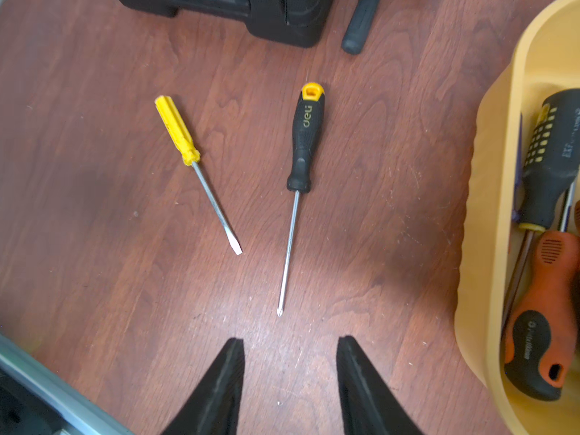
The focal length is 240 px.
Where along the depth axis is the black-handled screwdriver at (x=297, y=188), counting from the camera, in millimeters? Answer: 209mm.
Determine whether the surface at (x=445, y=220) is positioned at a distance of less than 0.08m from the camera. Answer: Nope.
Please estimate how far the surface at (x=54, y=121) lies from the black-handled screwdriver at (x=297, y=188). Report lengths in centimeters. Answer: 28.8cm.
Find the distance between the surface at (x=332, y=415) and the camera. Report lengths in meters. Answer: 0.196m.
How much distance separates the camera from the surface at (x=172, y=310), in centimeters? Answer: 22.8cm.
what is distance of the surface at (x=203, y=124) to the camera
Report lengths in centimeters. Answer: 24.2cm.
